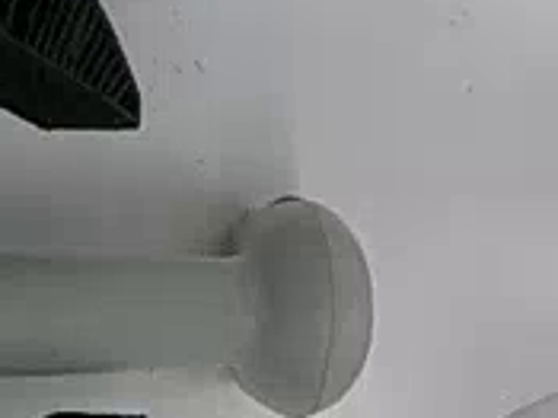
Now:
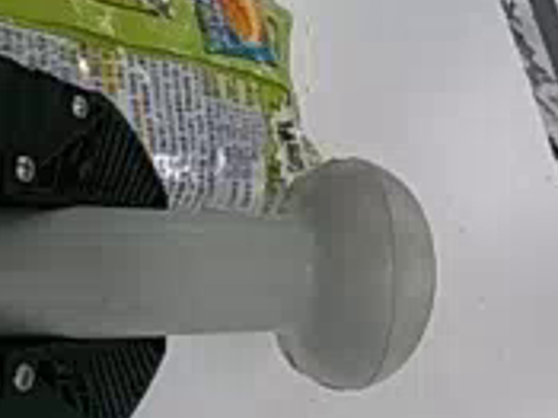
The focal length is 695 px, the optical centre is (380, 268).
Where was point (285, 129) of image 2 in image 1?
out of view
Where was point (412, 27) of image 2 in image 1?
out of view
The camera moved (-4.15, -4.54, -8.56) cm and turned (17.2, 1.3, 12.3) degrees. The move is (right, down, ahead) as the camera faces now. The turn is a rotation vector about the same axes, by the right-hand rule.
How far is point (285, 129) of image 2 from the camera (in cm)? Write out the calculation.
Same point in image 1: out of view, so can't triangulate
Depth ~ 32.6 cm
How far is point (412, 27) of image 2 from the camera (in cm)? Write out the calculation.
Same point in image 1: out of view, so can't triangulate
Depth ~ 54.1 cm
